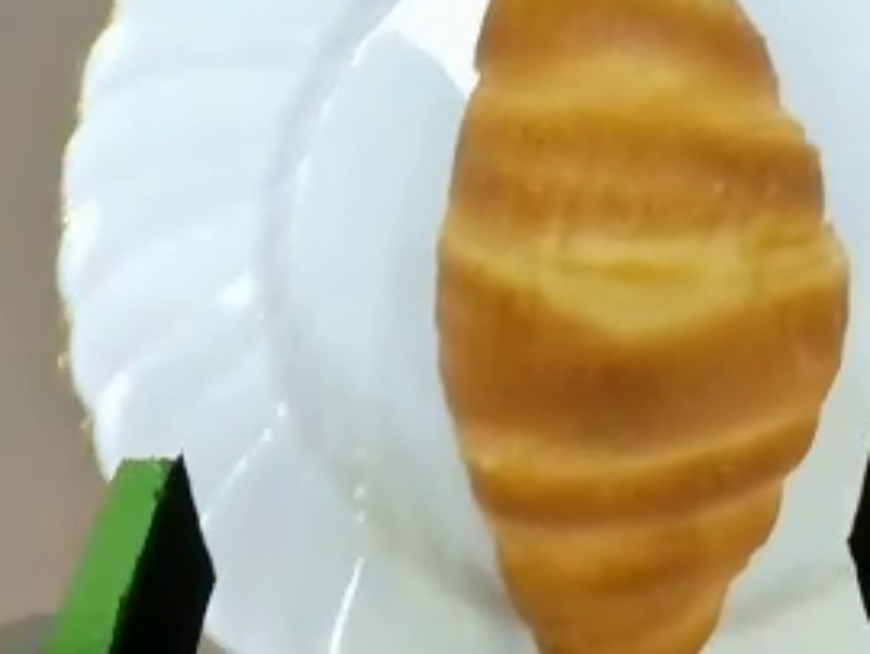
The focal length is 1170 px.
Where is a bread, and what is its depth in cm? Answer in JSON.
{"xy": [642, 259], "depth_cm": 17.2}
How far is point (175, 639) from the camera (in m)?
0.120
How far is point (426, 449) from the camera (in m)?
0.220
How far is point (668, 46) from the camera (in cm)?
18.0
